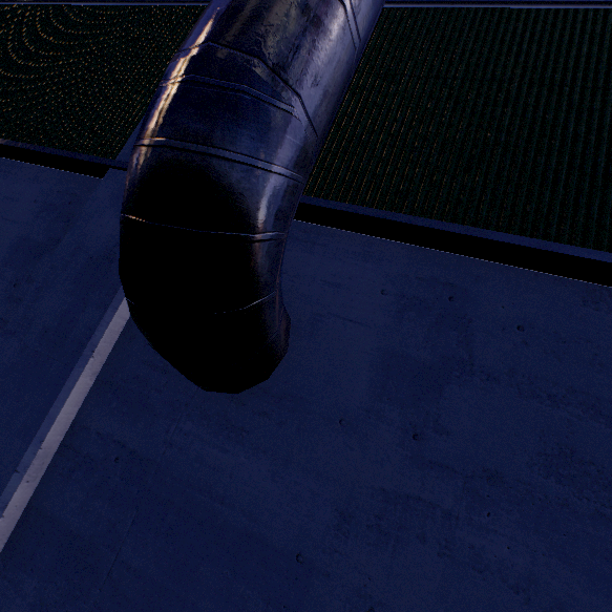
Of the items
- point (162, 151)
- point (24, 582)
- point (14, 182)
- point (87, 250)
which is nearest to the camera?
point (162, 151)

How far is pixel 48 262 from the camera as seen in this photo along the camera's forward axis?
10.1 feet

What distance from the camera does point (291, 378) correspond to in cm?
254

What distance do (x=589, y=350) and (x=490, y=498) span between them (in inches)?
46.5

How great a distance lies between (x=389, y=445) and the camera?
227 centimetres

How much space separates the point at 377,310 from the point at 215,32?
197cm

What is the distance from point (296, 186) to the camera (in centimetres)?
190

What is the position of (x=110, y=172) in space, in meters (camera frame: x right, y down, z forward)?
(-2.01, -1.37, 3.40)

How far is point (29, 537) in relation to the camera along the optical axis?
7.86 ft

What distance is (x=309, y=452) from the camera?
7.63 feet

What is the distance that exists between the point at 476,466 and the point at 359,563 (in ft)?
3.08

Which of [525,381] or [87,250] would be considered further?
[87,250]

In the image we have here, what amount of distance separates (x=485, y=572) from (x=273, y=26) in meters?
3.19

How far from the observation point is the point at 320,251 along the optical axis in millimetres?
2909

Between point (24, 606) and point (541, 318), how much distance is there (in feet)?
13.5

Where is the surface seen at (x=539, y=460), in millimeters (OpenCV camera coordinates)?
(1432, 953, 2115)

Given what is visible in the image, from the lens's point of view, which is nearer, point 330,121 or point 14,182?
point 330,121

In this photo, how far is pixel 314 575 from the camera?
2060 millimetres

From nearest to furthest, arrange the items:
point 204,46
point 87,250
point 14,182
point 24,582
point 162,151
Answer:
point 162,151 → point 204,46 → point 24,582 → point 87,250 → point 14,182

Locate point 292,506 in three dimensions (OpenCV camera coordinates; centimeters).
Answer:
(-9, 134, 222)

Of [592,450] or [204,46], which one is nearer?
[204,46]

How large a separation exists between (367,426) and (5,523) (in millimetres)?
2737

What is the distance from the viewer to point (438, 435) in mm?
2249
